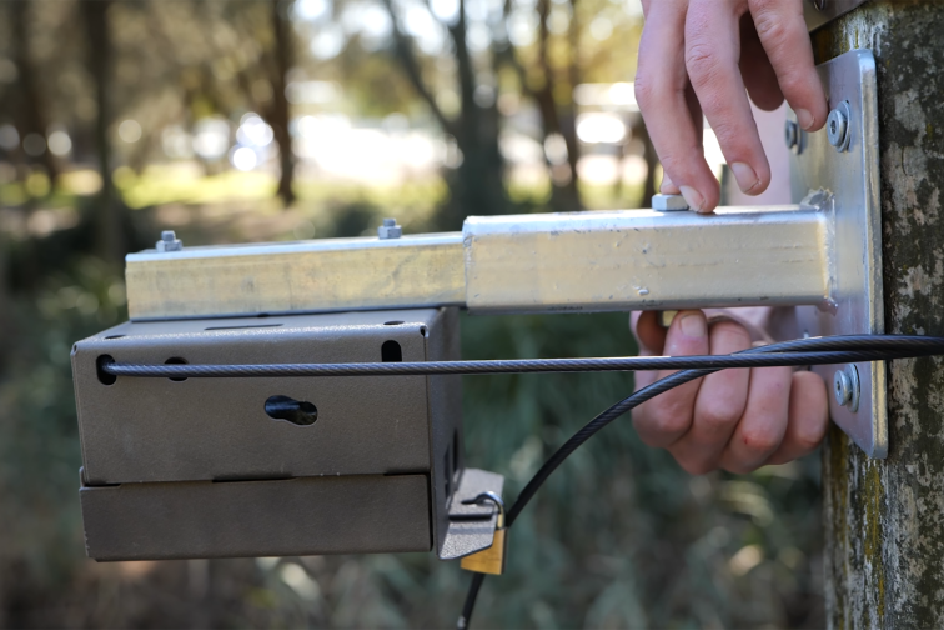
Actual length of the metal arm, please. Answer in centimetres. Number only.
29
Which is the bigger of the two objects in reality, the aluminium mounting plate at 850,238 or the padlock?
aluminium mounting plate
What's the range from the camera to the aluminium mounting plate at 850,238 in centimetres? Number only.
48
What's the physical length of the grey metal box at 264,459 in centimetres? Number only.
16
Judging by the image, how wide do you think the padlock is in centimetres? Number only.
2
